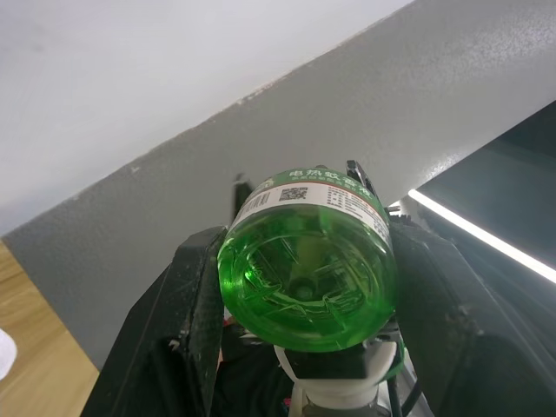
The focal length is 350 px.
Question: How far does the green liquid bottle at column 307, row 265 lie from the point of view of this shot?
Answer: about 3.2 inches

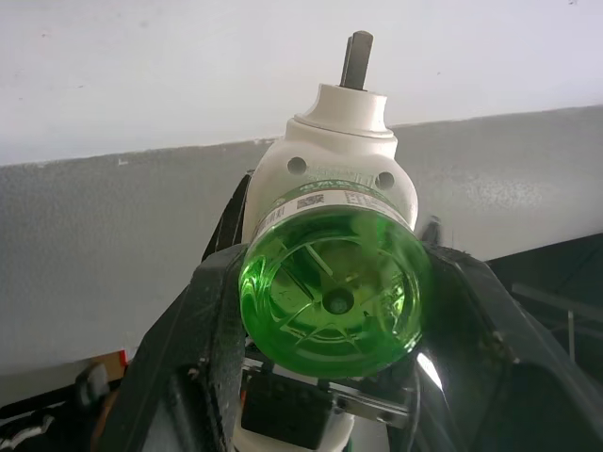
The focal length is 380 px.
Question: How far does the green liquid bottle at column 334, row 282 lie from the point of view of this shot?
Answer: about 3.2 inches

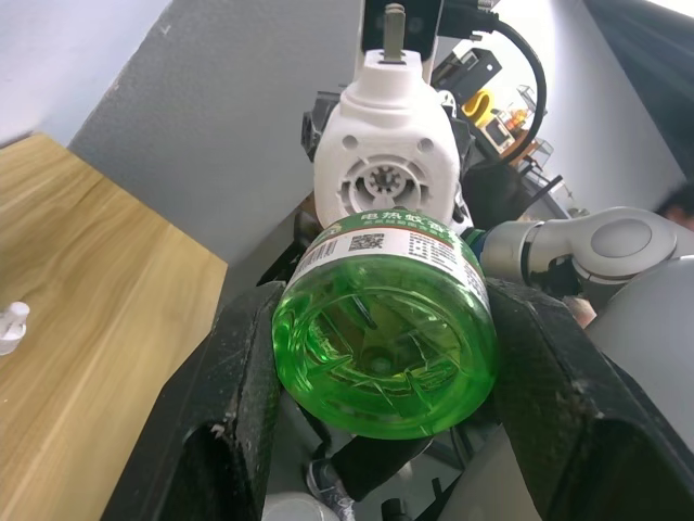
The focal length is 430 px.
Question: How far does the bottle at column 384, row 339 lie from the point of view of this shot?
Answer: about 3.4 inches

